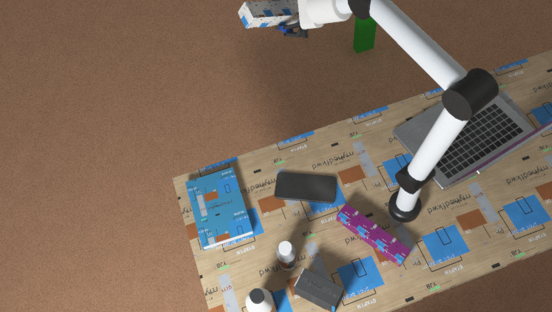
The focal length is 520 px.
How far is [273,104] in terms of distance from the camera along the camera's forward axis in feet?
8.199

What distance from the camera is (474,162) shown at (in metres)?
1.358

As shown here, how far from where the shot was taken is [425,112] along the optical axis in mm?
1446

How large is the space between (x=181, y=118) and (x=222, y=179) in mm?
1188

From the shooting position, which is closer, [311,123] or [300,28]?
[300,28]

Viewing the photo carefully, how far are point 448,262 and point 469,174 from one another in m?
0.227

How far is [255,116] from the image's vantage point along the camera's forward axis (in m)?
2.473

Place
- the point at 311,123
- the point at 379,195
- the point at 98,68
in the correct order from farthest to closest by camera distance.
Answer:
the point at 98,68
the point at 311,123
the point at 379,195

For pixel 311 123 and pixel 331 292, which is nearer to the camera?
pixel 331 292

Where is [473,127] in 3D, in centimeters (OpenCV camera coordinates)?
(54.1, -7.8, 141.0)

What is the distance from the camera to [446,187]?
1305 millimetres

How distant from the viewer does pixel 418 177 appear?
1.110 meters

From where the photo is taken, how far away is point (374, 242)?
1.245m

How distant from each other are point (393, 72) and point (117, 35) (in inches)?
58.15

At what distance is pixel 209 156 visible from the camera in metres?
2.382

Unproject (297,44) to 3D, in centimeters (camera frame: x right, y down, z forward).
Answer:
(10.9, -57.8, 267.5)

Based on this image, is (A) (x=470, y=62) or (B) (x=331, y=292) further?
(A) (x=470, y=62)

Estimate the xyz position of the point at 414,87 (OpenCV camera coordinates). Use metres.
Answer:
(0.671, -0.331, 2.487)

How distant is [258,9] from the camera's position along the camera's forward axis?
116.2 cm

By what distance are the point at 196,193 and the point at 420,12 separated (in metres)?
1.885

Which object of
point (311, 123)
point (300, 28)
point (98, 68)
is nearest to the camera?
point (300, 28)

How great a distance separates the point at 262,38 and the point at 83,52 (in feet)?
3.116

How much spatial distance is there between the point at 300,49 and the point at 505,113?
140.5 cm
